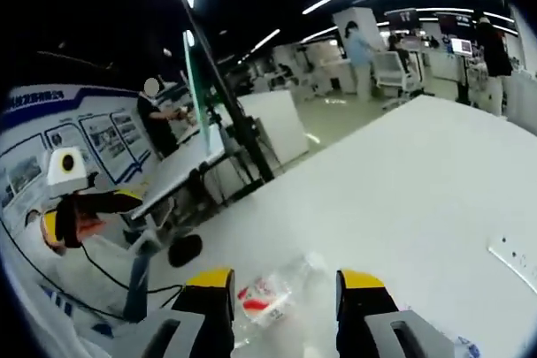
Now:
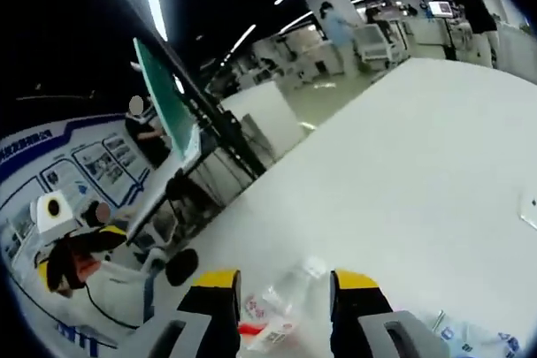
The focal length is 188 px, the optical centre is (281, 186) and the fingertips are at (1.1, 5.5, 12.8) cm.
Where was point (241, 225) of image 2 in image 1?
[245, 222]
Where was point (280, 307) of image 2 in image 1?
[283, 289]
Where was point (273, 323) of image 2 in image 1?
[277, 302]
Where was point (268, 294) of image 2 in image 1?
[274, 277]
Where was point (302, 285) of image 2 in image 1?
[302, 273]
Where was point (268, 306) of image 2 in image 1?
[274, 286]
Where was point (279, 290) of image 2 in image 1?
[282, 275]
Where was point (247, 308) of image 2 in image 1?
[256, 286]
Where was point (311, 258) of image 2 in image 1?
[311, 253]
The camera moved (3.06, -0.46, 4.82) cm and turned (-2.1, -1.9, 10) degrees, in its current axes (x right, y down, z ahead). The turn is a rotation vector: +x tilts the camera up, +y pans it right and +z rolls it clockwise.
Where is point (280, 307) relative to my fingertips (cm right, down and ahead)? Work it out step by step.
Same point in image 1: (283, 289)
Lens distortion: too large to triangulate
Depth ≈ 14.8 cm
Right of the camera ≈ 0.0 cm
Down from the camera ≈ 11.2 cm
Offset = (right, down, depth) - fingertips = (0.0, 11.2, 14.8) - (1.1, 5.5, 12.8) = (-1.1, 5.7, 2.0) cm
Between the fingers? no
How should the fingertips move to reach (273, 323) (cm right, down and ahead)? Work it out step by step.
Same point in image 1: (277, 302)
Lens distortion: too large to triangulate
Depth ≈ 13.7 cm
Right of the camera ≈ -0.7 cm
Down from the camera ≈ 12.6 cm
Offset = (right, down, depth) - fingertips = (-0.7, 12.6, 13.7) - (1.1, 5.5, 12.8) = (-1.8, 7.1, 0.9) cm
Between the fingers? no
